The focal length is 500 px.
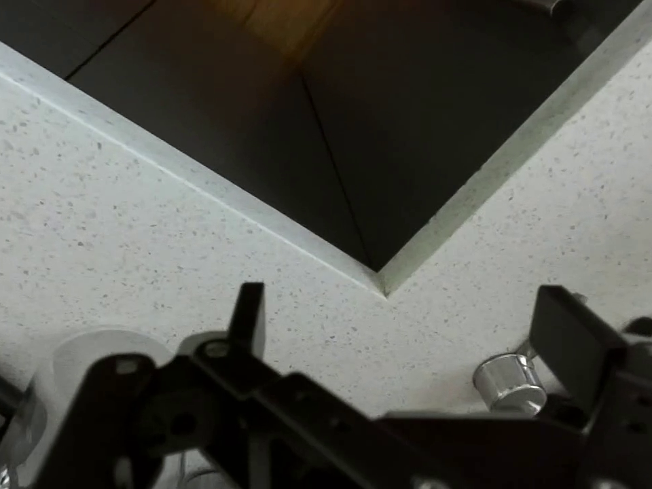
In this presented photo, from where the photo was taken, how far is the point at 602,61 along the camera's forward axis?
31.8 cm

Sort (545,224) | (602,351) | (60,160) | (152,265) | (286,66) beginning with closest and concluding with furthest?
(602,351) < (60,160) < (152,265) < (545,224) < (286,66)

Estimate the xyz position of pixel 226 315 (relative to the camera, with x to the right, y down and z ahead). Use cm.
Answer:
(-7.4, 5.3, 36.7)

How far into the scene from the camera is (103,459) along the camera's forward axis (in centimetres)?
7.9

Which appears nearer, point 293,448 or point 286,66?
point 293,448

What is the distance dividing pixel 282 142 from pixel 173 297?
30.4 centimetres

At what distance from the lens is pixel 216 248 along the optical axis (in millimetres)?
335

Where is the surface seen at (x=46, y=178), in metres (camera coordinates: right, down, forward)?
(-0.169, -0.040, 0.295)

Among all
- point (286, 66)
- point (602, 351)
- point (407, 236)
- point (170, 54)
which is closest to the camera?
point (602, 351)

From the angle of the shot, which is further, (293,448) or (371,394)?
(371,394)

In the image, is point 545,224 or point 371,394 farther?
point 371,394

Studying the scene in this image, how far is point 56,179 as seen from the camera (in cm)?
29.6

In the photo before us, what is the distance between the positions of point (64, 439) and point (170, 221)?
0.248 metres

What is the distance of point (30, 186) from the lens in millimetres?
297

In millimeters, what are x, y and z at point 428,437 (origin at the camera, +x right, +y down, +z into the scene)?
(18, 34, 89)

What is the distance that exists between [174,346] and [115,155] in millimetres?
156

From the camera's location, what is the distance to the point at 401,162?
0.511 meters

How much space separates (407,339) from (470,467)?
0.325 m

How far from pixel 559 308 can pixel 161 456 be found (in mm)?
113

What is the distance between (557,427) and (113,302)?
0.319 metres

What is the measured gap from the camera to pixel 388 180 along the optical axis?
0.512 metres

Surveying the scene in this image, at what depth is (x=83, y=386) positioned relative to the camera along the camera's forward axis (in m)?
0.098

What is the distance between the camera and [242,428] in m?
0.100
